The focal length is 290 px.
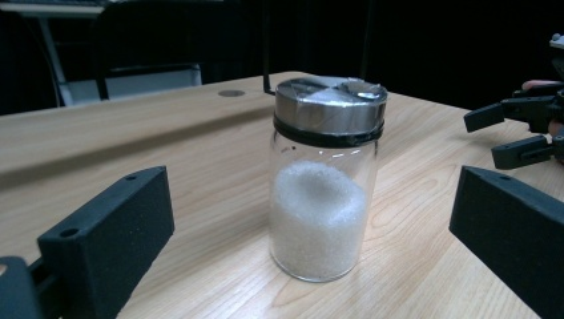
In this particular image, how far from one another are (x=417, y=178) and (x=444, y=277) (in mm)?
118

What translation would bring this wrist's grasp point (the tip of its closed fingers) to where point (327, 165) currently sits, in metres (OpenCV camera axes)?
(0.013, -0.005, 0.029)

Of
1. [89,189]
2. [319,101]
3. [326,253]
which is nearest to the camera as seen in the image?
[319,101]

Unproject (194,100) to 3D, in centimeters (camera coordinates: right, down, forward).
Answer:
(-14.6, -10.0, 48.3)

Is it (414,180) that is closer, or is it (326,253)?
(326,253)

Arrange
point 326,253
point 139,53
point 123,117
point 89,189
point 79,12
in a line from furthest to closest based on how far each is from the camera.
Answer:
1. point 79,12
2. point 139,53
3. point 123,117
4. point 89,189
5. point 326,253

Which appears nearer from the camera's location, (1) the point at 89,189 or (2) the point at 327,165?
(2) the point at 327,165

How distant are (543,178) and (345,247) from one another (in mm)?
258

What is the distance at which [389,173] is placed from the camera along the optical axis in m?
0.282

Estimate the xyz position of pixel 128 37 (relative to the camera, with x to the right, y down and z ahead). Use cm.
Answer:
(-39.5, -31.3, 73.6)

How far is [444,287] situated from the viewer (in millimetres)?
166

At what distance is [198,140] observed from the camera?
340mm

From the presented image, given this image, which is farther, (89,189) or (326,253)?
(89,189)

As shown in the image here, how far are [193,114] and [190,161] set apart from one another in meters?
0.148

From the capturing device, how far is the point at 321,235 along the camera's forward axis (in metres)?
0.155

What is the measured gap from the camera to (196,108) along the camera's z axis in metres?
0.450

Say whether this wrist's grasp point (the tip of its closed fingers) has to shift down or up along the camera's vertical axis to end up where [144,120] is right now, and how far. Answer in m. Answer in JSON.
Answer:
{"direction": "up", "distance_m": 0.062}

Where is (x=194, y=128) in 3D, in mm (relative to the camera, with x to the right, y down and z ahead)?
(-113, -41, 374)

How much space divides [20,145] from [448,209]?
43.4 cm

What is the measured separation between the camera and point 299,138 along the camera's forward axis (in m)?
0.139

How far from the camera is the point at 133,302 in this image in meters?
0.152

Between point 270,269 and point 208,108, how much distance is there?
0.328m

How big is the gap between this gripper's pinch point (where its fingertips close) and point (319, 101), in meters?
0.038

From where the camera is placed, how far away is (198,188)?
9.83 inches

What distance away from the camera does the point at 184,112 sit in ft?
1.413

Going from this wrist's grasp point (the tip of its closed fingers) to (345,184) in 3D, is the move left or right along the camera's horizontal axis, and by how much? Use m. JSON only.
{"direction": "right", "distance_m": 0.022}

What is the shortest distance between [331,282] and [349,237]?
0.030 meters
